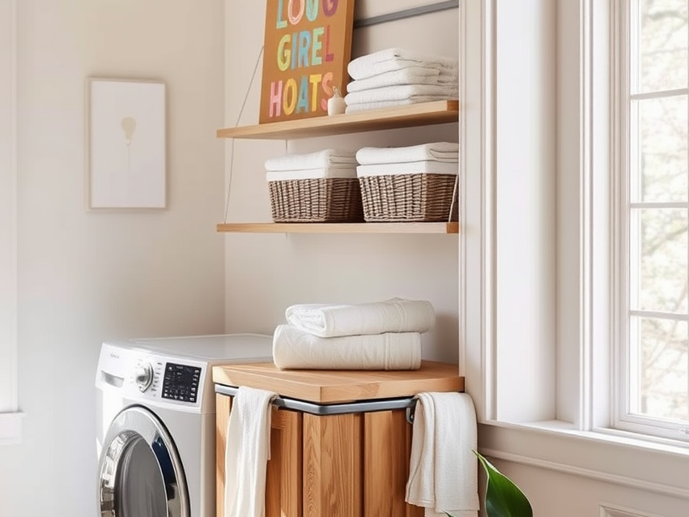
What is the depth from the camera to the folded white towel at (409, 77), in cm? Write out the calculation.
Edges: (347, 84), (458, 77)
Actual span across the line of sight ≈ 26.8 cm
Apparent span = √((458 − 347)² + (84 − 77)²) = 111 px
Focal length ≈ 1310 px
Distance = focal length × actual span ÷ apparent span = 1310 × 26.8 ÷ 111 = 316.3 cm
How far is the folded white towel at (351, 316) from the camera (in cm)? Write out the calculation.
Edges: (286, 323), (434, 314)
Actual span across the line of sight ≈ 35.0 cm
Apparent span = √((434 − 286)² + (323 − 314)²) = 148 px
Distance = focal length × actual span ÷ apparent span = 1310 × 35.0 ÷ 148 = 309.8 cm
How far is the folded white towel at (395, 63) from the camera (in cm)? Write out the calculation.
Edges: (347, 69), (456, 64)
Actual span across the line of sight ≈ 26.7 cm
Apparent span = √((456 − 347)² + (69 − 64)²) = 109 px
Distance = focal length × actual span ÷ apparent span = 1310 × 26.7 ÷ 109 = 320.9 cm
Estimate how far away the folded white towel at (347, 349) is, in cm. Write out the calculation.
Edges: (272, 346), (421, 348)
Actual span across the line of sight ≈ 35.0 cm
Apparent span = √((421 − 272)² + (348 − 346)²) = 149 px
Distance = focal length × actual span ÷ apparent span = 1310 × 35.0 ÷ 149 = 307.7 cm
